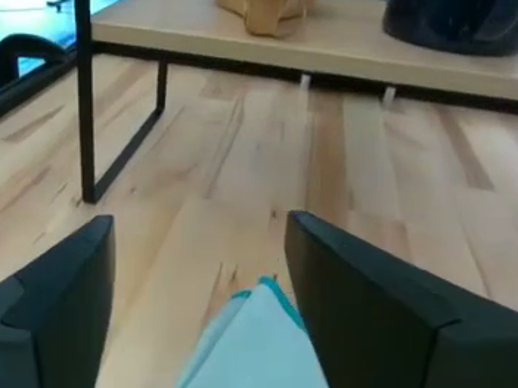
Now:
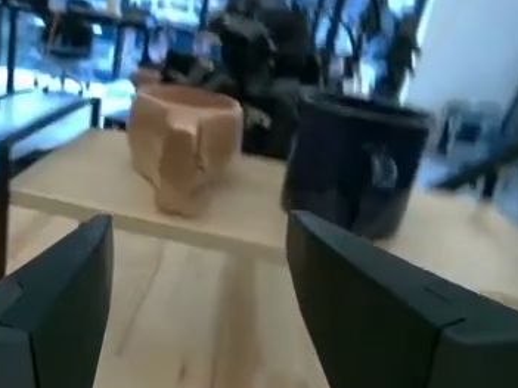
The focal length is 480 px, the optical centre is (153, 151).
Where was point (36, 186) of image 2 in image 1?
[118, 19]
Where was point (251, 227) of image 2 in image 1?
[353, 46]
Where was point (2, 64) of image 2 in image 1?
out of view
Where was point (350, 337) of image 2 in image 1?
on the gripper
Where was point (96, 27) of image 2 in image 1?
out of view
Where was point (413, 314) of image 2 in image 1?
on the gripper
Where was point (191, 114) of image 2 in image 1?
out of view
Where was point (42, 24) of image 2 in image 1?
out of view
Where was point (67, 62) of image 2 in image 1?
out of view
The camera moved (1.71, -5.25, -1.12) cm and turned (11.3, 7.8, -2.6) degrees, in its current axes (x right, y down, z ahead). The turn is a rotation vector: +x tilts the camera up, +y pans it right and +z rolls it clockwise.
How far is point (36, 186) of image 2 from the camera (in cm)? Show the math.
In image 1: (118, 19)
Lens distortion: small
Without the rotation = (118, 19) rotated by (-11.3, -7.8, 2.6) degrees = (57, 113)
Shift in y = 113 − 186 = -73 px
Pixels from centre = 113 − 151 = -38 px
Depth = (focal length × move down − pixels from centre × move ahead) / shift = (480 × (-5.25) − (-38) × (-1.12)) / (-73) = (-2520 − 42.56) / (-73) = -2562.56 / (-73) = 35.1 cm
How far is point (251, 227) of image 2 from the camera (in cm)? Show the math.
In image 1: (353, 46)
Lens distortion: small
Without the rotation = (353, 46) rotated by (-11.3, -7.8, 2.6) degrees = (279, 152)
Shift in y = 152 − 227 = -75 px
Pixels from centre = 152 − 151 = 1 px
Depth = (focal length × move down − pixels from centre × move ahead) / shift = (480 × (-5.25) − 1 × (-1.12)) / (-75) = (-2520 − (-1.12)) / (-75) = -2518.88 / (-75) = 33.6 cm
